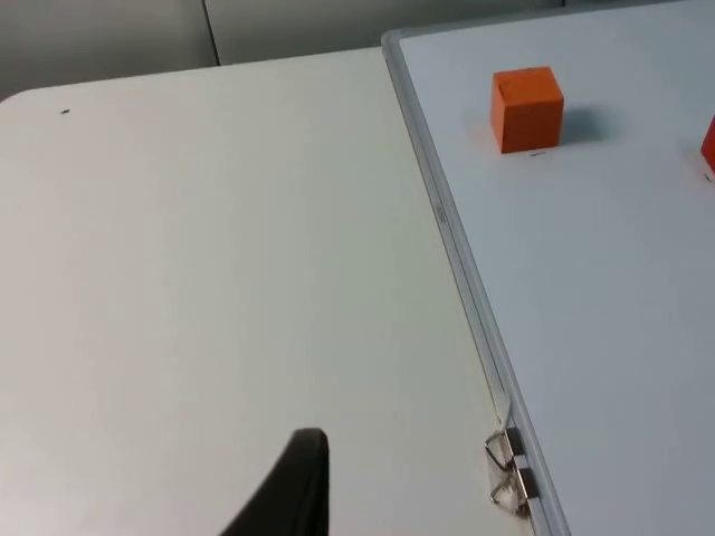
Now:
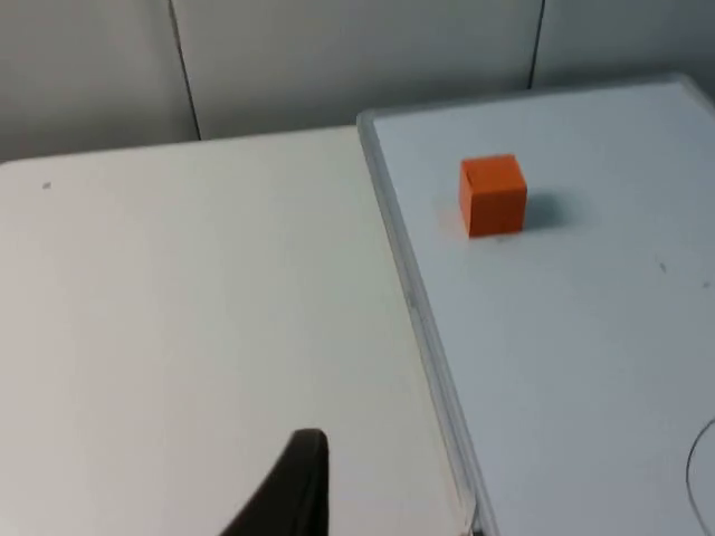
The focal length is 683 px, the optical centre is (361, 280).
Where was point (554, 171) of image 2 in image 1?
[591, 85]
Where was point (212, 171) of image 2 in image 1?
[233, 95]
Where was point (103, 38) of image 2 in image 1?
out of view
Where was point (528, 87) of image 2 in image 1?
[563, 5]
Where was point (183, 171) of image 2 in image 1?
[204, 95]
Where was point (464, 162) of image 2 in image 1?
[496, 75]
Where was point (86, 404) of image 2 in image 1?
[114, 323]
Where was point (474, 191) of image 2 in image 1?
[507, 104]
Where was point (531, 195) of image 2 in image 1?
[567, 110]
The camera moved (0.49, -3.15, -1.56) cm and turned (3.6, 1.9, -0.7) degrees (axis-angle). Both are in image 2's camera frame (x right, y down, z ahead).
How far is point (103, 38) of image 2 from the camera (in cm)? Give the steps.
Same point in image 1: out of view, so can't triangulate
Estimated depth ≈ 73.8 cm
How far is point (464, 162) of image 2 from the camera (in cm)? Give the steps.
Same point in image 1: (496, 75)
Lens distortion: small
With the camera's turn undone = (496, 75) rotated by (-3.6, -1.9, 0.7) degrees = (473, 124)
Parallax in y = 124 - 162 = -38 px
Pixels from centre = 124 - 280 = -156 px
Depth = (focal length * move down - pixels from centre * move ahead) / parallax = (683 * (-3.15) - (-156) * (-1.56)) / (-38) = (-2151.45 - 243.36) / (-38) = -2394.81 / (-38) = 63.0 cm
